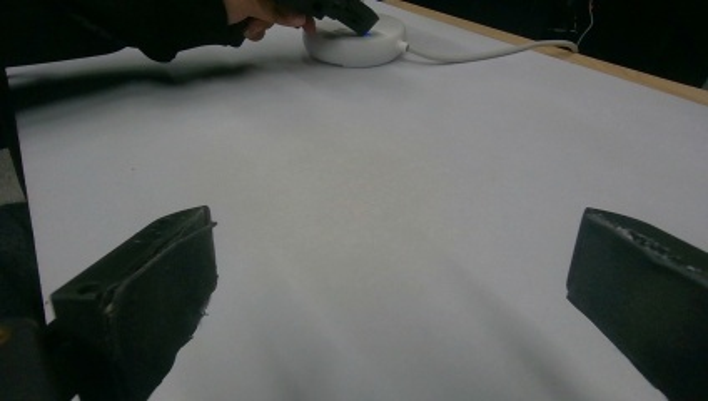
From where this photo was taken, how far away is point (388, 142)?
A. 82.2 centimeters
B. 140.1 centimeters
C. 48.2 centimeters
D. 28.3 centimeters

D

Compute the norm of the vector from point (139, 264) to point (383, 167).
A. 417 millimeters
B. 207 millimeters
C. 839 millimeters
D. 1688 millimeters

B

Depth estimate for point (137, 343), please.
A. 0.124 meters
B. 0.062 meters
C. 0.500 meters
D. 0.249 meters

B

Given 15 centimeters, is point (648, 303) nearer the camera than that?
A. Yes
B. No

A

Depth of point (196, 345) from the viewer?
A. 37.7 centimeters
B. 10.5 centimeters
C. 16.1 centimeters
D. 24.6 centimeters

C

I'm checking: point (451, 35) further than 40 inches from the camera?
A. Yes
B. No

B

